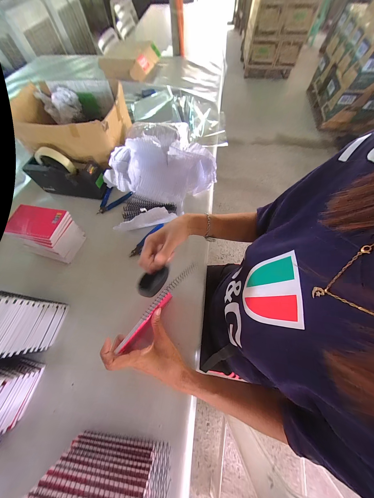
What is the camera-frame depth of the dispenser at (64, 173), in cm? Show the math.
Edges: (26, 162), (106, 189)
True span parallel to the image plane ~ 25.5 cm
Apparent span = sqrt((106 - 26)**2 + (189 - 162)**2) = 84 px
Focal length ~ 160 px
Depth = focal length * true span / apparent span = 160 * 25.5 / 84 = 48.6 cm
